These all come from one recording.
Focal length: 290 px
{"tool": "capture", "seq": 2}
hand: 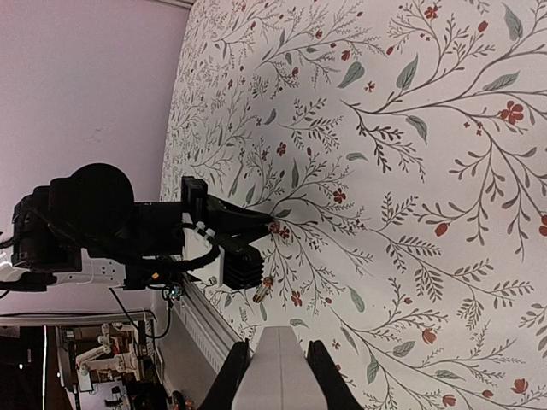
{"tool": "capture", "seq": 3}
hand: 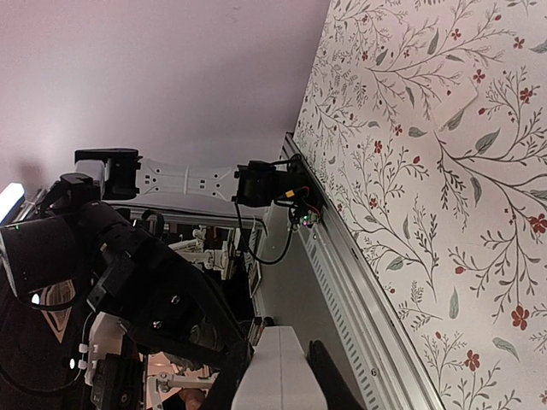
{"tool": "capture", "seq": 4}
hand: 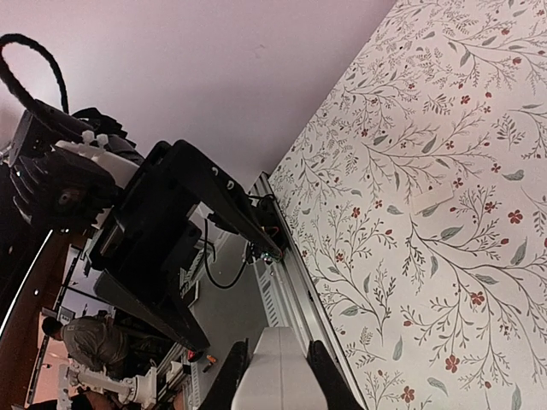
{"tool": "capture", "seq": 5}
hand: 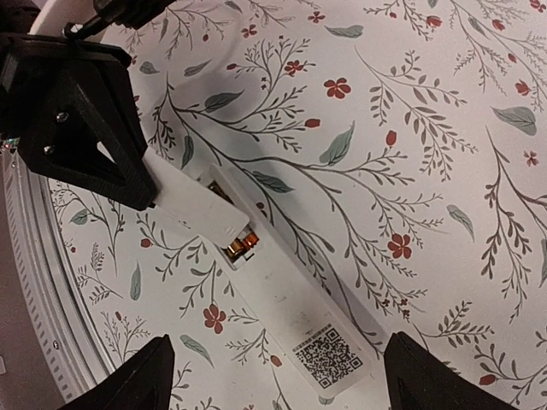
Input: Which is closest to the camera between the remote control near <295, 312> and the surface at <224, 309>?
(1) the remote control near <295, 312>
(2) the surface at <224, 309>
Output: (1)
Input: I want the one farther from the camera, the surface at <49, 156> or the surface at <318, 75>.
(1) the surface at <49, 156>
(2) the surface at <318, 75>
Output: (2)
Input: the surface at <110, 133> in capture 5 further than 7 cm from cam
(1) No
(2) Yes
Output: (2)
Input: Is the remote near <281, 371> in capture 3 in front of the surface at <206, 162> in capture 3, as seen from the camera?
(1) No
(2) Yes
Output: (2)
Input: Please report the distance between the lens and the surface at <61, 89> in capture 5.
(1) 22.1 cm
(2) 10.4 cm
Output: (2)
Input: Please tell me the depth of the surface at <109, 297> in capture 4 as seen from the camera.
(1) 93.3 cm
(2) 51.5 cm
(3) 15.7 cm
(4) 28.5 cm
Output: (3)
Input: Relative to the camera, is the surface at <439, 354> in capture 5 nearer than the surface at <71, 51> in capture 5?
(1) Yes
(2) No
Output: (2)
